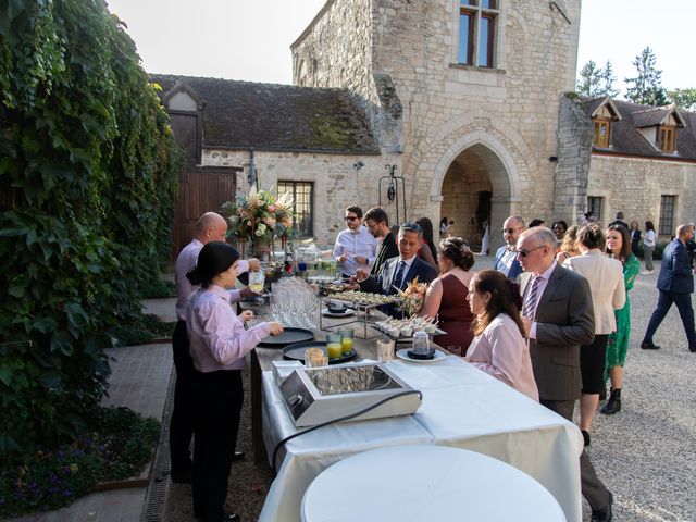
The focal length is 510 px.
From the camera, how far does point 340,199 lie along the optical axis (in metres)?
15.1

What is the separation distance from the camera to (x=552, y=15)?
16953 millimetres

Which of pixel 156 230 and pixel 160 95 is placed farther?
pixel 160 95

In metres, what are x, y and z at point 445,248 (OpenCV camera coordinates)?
(0.74, -0.10, 3.92)

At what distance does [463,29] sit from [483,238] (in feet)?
25.1

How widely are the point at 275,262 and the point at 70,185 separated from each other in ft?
9.65

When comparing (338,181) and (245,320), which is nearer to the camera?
(245,320)

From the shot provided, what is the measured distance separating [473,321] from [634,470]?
1763 millimetres

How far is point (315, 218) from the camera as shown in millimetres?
15086

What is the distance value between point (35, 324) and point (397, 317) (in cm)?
301

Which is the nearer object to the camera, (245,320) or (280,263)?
(245,320)

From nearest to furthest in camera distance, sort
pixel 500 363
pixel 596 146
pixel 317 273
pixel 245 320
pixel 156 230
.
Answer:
pixel 500 363, pixel 245 320, pixel 317 273, pixel 156 230, pixel 596 146

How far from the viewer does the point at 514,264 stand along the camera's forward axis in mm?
5324

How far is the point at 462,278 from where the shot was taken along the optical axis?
12.5 feet

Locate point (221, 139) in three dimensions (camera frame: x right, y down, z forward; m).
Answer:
(-3.47, -3.32, 14.08)

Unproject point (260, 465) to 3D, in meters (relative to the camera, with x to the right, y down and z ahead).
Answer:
(-0.66, 1.55, 3.89)

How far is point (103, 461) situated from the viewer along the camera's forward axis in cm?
348

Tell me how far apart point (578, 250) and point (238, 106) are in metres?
12.8

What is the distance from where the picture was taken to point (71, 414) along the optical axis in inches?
137

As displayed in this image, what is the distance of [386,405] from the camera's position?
2.12 metres

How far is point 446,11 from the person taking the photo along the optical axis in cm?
1588

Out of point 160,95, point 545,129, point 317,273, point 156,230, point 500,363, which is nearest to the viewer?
point 500,363

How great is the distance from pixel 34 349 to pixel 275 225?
279cm
